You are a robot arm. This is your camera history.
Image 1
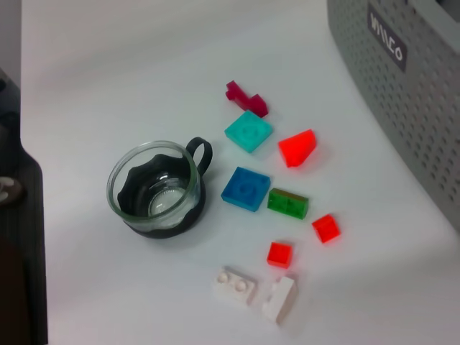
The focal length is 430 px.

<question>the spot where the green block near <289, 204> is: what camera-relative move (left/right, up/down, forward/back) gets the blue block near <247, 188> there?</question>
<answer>right by 1.4 inches, then down by 0.5 inches, then back by 0.6 inches</answer>
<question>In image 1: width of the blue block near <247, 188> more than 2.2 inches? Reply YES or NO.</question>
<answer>NO</answer>
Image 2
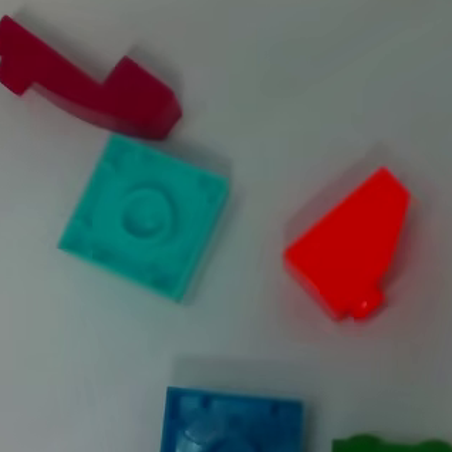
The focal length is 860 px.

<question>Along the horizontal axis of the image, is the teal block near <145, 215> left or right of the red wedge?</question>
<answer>left</answer>
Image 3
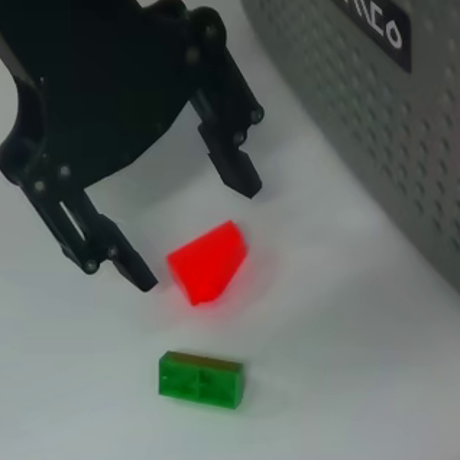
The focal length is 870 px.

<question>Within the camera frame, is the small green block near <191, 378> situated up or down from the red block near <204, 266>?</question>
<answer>down</answer>
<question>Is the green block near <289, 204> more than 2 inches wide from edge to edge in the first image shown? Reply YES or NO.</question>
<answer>NO</answer>
